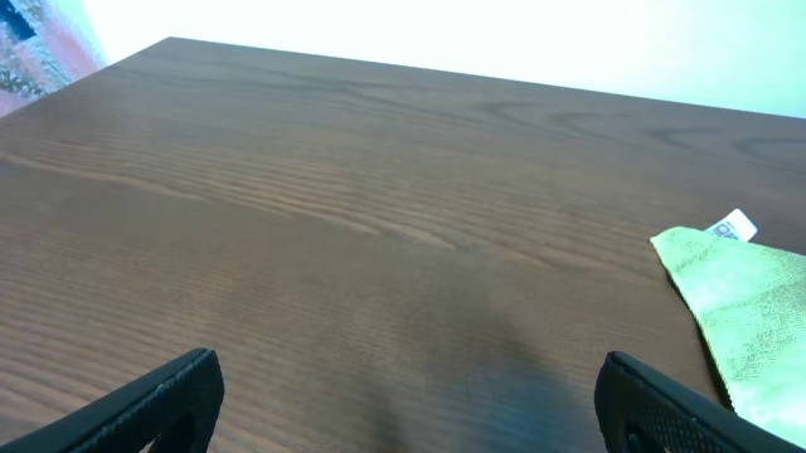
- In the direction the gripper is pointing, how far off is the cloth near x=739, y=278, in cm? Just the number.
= 16.3
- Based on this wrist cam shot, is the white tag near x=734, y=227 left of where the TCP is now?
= Nope.
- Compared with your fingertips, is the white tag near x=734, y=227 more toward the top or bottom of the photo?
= Top.
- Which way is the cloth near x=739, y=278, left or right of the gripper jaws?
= right
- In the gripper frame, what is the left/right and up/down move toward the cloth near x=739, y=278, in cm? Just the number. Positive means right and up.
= 22.8, -8.1
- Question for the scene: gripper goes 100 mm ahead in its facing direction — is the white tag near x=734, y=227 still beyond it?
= Yep.
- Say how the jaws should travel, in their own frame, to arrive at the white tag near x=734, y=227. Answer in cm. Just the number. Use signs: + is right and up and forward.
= 28.5, -8.2, 24.5
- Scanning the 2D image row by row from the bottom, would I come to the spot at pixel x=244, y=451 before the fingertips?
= Yep.
